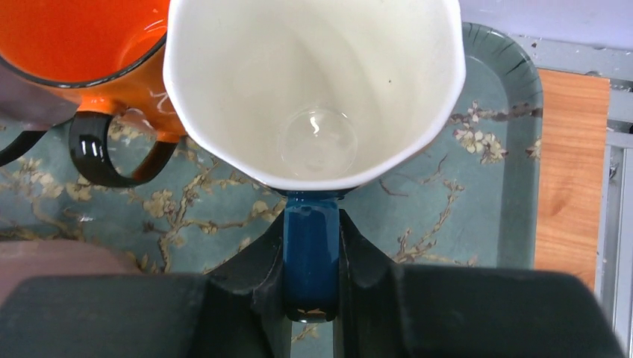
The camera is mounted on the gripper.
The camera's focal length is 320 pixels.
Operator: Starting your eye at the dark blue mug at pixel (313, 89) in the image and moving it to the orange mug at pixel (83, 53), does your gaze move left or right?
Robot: Left
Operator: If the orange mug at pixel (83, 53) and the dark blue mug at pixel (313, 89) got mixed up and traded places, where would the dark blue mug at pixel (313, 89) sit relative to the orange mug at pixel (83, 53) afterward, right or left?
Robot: Left
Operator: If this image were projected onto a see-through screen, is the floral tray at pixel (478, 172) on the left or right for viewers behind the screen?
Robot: Left
